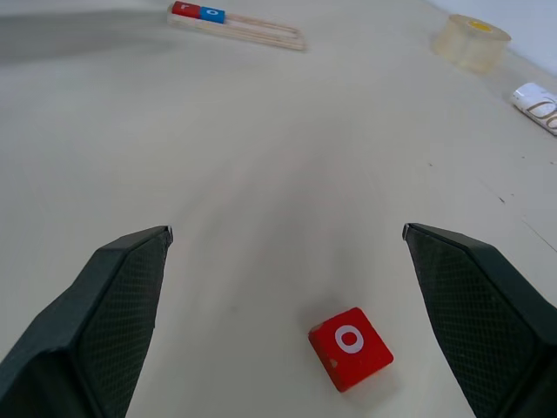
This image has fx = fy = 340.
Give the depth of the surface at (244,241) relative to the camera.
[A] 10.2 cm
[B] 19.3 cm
[B]
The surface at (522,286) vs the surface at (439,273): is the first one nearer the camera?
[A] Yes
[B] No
[A]
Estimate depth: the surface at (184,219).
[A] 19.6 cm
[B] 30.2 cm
[A]
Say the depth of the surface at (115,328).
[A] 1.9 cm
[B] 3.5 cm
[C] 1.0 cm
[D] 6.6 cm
[D]
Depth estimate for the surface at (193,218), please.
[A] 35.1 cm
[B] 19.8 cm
[B]
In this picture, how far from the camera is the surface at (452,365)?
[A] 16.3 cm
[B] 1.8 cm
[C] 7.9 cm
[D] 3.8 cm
[C]
